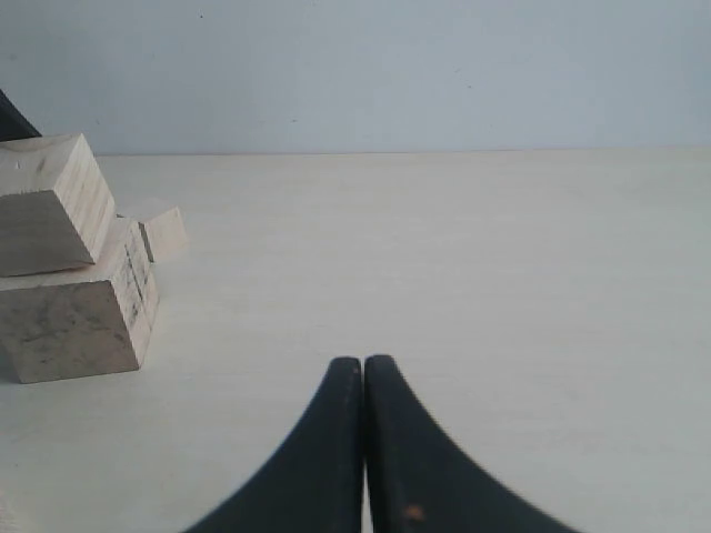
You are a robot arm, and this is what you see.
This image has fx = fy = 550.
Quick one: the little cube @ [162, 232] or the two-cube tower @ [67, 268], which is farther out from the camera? the little cube
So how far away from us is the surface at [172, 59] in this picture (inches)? 24.7 in
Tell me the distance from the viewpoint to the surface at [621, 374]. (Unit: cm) 36.3 cm
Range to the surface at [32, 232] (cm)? 33.5 cm
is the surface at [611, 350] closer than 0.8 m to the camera yes
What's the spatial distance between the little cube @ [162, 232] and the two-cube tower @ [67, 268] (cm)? 17.2 cm
